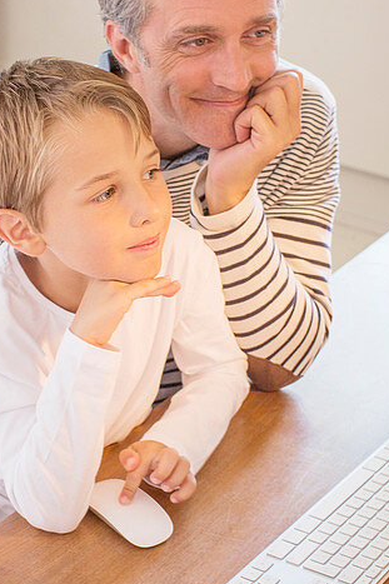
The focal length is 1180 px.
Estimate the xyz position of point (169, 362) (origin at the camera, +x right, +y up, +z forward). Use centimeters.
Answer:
(-3, -8, 131)

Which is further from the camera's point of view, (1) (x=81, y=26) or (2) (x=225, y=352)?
(1) (x=81, y=26)

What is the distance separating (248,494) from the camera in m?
1.10

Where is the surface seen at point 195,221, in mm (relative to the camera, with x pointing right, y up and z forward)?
(1, 74, 1242)

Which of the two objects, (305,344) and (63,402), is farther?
(305,344)

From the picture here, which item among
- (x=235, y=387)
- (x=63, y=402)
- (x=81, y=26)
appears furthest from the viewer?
(x=81, y=26)

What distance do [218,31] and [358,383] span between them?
42 centimetres

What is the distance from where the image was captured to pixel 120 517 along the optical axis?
103 centimetres

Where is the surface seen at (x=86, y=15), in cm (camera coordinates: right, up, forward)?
(-36, 92, 387)

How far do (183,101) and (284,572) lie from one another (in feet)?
1.87

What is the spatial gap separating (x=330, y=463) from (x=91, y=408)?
304 millimetres

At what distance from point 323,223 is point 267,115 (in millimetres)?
255

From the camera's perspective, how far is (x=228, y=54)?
4.27 feet

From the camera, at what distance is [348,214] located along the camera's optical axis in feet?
11.8

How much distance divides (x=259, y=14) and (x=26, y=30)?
2.87 metres

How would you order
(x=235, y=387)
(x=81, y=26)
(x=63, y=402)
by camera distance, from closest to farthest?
(x=63, y=402)
(x=235, y=387)
(x=81, y=26)

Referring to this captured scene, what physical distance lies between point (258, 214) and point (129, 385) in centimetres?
24

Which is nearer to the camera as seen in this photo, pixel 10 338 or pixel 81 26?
pixel 10 338

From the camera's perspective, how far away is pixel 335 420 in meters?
1.26

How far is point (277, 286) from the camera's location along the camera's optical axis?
1.27 meters

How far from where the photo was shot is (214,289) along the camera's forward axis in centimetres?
120

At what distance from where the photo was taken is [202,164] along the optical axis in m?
1.41

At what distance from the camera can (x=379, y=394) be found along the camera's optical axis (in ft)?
4.33
